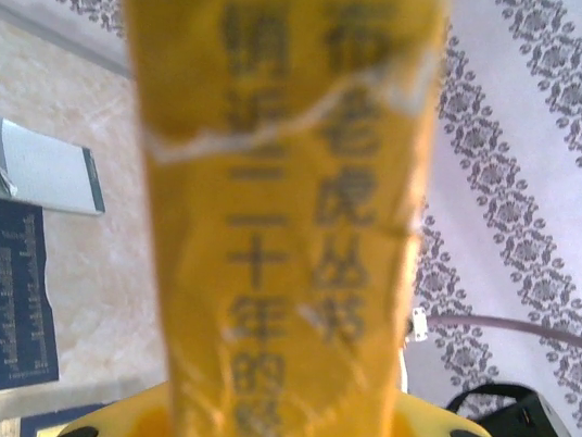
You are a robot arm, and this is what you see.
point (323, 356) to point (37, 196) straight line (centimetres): 49.0
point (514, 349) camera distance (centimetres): 62.9
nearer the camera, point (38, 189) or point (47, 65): point (38, 189)
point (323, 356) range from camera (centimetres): 5.2
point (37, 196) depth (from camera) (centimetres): 45.1
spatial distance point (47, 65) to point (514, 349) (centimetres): 77.1
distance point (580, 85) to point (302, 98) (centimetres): 70.5
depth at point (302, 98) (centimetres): 4.6
